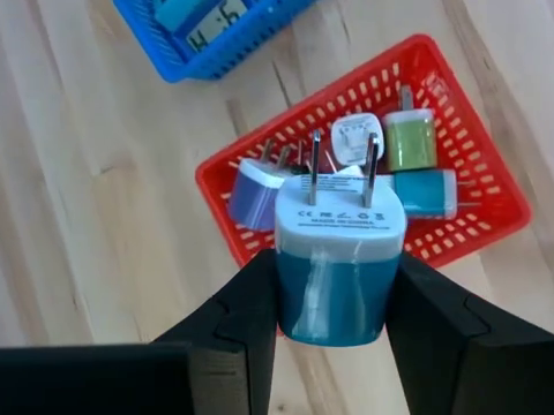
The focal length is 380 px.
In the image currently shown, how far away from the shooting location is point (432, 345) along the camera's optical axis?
0.07m

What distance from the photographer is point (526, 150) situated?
22.6cm

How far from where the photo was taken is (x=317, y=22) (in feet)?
0.86

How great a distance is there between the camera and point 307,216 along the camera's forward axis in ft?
0.28

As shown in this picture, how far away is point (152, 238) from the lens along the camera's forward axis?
12.10 inches

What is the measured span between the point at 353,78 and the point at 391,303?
5.86 inches

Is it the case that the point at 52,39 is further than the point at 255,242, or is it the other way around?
the point at 52,39

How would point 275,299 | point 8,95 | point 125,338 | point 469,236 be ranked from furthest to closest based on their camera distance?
point 8,95 > point 125,338 > point 469,236 > point 275,299

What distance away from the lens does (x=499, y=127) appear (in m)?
0.23

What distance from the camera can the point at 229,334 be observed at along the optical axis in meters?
0.06

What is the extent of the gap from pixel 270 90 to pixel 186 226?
0.12 metres

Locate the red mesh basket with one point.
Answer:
(469, 224)

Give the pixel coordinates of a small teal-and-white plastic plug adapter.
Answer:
(338, 259)

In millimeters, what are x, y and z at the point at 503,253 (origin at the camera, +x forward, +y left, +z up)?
(232, -146, -29)

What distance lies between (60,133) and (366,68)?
266mm

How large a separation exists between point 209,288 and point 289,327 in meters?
0.21

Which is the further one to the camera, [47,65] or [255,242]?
[47,65]

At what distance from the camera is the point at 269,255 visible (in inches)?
3.93

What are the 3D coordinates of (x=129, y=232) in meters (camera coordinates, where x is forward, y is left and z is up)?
(0.314, 0.119, -0.020)
